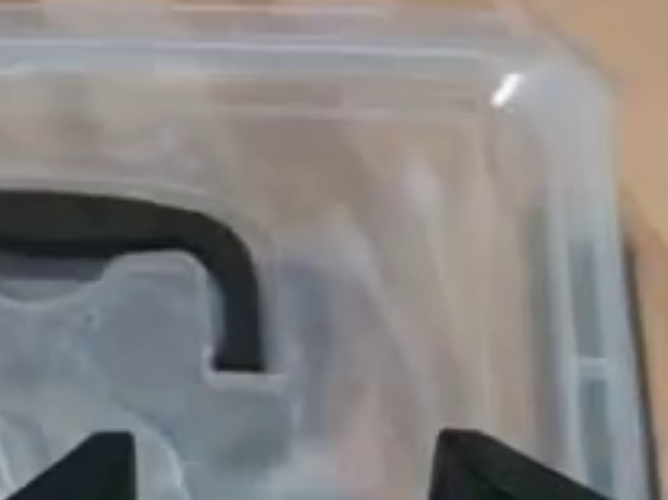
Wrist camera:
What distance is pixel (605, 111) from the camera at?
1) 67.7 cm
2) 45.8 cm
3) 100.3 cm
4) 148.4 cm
2)
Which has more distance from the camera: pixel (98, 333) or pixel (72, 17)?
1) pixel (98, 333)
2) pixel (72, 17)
2)
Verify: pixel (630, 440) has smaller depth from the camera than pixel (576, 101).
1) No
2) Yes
2)
